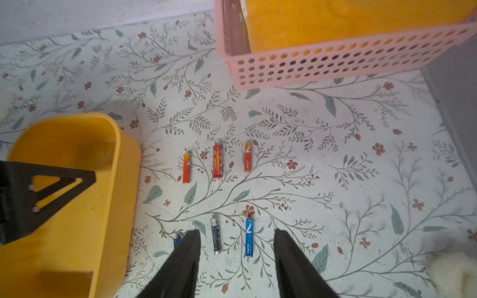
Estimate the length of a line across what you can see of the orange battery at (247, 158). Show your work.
Actual size ~ 4.2 cm
Edge pixels: (247, 171), (248, 142)
Apparent size = sqrt((248 - 247)**2 + (171 - 142)**2) = 29 px
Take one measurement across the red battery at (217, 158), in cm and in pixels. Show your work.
Actual size ~ 4.7 cm
Edge pixels: (217, 145), (217, 177)
Apparent size = 177 - 145 = 32 px
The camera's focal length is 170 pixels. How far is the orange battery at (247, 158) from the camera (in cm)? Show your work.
Depth = focal length * actual size / apparent size = 170 * 4.2 / 29 = 24.6 cm
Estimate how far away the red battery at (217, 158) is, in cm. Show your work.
Depth = focal length * actual size / apparent size = 170 * 4.7 / 32 = 25.0 cm
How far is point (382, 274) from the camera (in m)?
0.206
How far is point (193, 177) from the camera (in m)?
0.264
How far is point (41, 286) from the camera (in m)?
0.238
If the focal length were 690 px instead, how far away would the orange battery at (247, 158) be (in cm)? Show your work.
Depth = focal length * actual size / apparent size = 690 * 4.2 / 29 = 99.9 cm
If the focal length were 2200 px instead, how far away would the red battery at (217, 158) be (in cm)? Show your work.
Depth = focal length * actual size / apparent size = 2200 * 4.7 / 32 = 323.1 cm
